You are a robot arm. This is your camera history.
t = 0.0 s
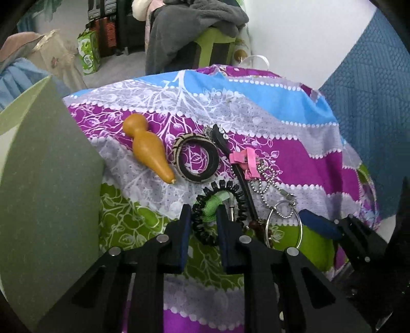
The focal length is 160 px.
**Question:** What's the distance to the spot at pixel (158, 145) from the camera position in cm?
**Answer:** 13.9

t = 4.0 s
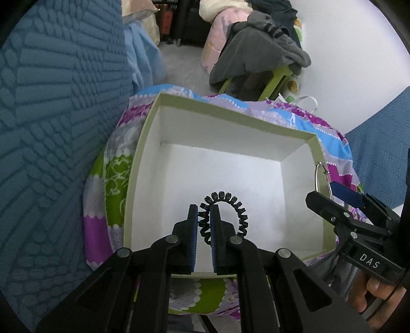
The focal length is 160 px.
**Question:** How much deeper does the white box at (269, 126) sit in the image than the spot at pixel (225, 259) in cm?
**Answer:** 12.0

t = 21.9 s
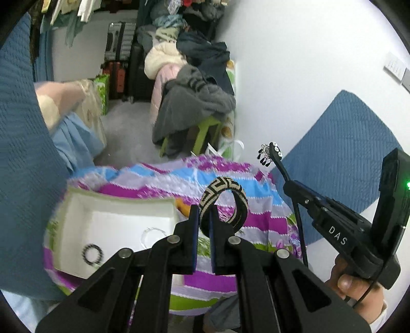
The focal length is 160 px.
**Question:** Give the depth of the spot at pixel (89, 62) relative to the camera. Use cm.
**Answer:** 123.4

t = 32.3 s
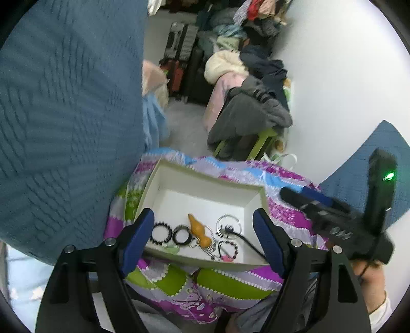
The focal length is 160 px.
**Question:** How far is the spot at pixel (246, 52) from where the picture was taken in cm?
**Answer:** 87.6

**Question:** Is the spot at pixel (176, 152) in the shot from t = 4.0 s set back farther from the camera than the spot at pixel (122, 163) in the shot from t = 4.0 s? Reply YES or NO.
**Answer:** YES

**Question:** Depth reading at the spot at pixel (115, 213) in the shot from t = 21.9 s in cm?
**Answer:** 34.3

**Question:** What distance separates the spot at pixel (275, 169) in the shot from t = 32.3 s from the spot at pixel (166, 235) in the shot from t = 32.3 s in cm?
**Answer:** 47.2

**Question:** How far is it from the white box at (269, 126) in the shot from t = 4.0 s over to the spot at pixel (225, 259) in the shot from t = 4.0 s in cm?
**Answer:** 17.3

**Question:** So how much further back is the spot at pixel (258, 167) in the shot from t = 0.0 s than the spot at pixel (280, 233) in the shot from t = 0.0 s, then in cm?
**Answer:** 2.8

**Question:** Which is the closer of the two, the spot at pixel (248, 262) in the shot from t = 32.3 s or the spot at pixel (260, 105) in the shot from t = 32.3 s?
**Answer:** spot at pixel (248, 262) in the shot from t = 32.3 s

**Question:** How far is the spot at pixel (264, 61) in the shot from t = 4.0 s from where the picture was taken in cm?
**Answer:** 52.3

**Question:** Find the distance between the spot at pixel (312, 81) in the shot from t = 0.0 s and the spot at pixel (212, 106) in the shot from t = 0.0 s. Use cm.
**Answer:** 39.1

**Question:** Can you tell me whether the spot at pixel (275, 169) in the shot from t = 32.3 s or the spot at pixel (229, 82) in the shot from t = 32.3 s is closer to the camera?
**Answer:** spot at pixel (275, 169) in the shot from t = 32.3 s

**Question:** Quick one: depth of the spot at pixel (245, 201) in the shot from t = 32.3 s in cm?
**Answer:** 38.6

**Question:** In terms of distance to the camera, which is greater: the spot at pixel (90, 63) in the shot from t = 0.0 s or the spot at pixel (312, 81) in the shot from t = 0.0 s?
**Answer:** spot at pixel (90, 63) in the shot from t = 0.0 s

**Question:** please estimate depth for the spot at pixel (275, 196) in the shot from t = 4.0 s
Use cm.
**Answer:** 26.4

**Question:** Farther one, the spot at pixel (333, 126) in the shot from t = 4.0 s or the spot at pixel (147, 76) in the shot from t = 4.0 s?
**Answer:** spot at pixel (333, 126) in the shot from t = 4.0 s

